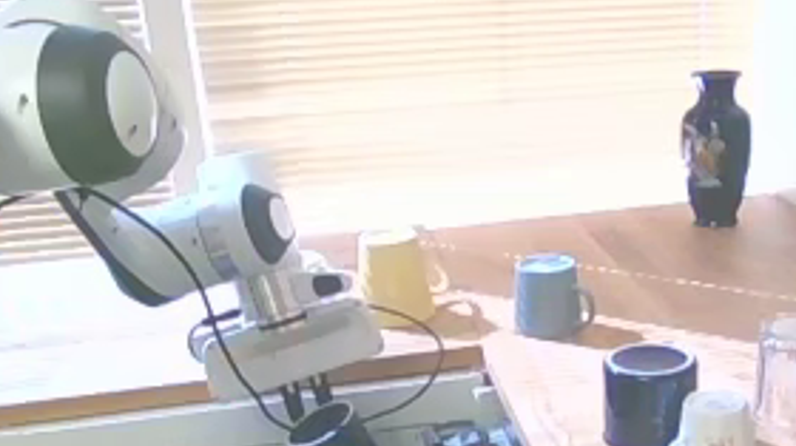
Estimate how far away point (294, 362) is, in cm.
124.5
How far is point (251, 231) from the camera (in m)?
1.099
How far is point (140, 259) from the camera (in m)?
1.091
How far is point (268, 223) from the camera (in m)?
1.112
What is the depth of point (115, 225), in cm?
102.1
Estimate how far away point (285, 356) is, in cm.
124.2
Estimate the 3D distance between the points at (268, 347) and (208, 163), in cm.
20.8
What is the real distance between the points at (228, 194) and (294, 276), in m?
0.135
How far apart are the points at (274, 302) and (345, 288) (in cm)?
7.8
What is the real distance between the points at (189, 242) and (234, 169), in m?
0.110
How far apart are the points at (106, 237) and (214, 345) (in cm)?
22.1
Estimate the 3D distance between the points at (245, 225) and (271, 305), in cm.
12.9
